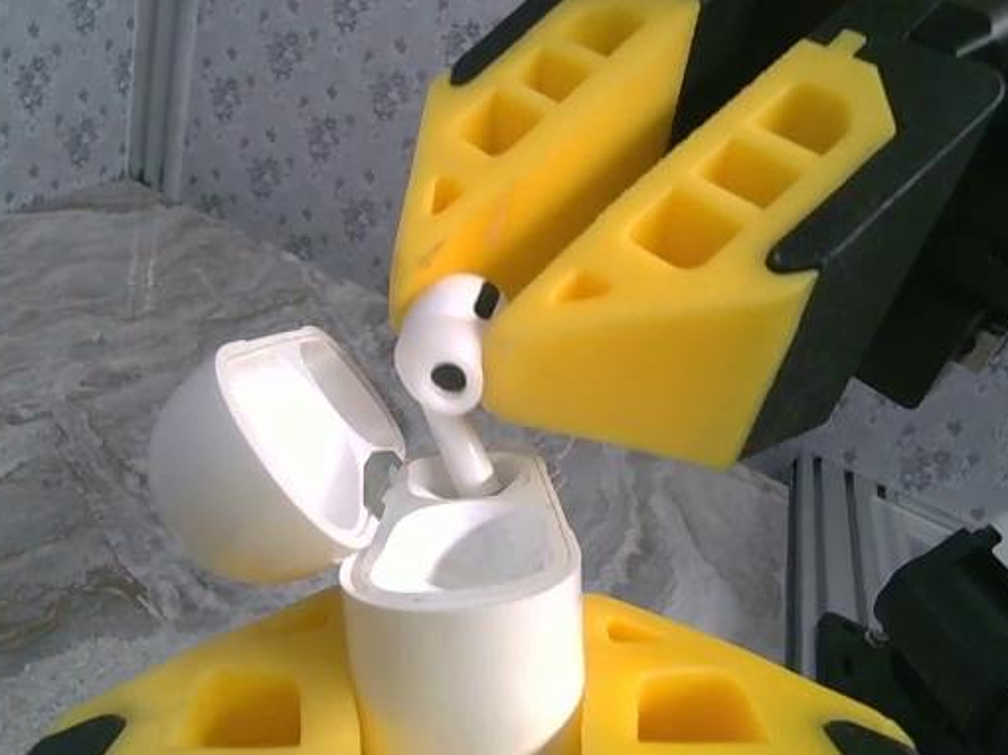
Tapping the lid on its left side as the camera sees it: will that move the lid away from the white earbud seen at (443, 329)?

no

With depth measured from the camera, does `depth(the white earbud seen at (443, 329)) > depth(the lid)` hold?

yes

A list of the two items meant to run from right to left was accidentally written left to right. Which item heads that mistaken list, the white earbud seen at (443, 329) or the lid?

the lid

If I tell someone to run a cable straight from the camera to one object, which needs more cable, the lid or the white earbud seen at (443, 329)?

the white earbud

